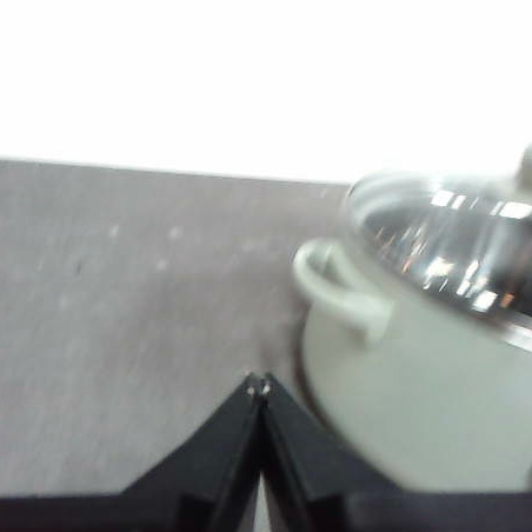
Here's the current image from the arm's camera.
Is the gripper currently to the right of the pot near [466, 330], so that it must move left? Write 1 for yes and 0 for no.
0
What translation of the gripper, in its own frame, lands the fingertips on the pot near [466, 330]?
right: 9.7 cm / down: 3.7 cm / forward: 11.3 cm
